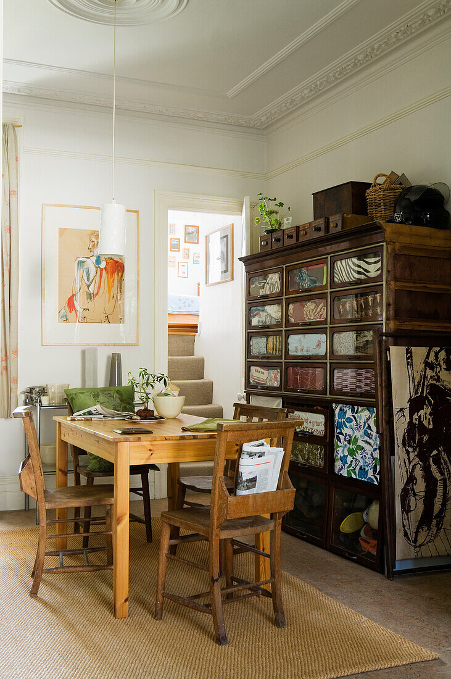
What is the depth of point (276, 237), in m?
4.71
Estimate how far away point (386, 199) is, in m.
3.83
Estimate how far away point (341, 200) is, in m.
4.18
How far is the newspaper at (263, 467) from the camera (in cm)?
260.7
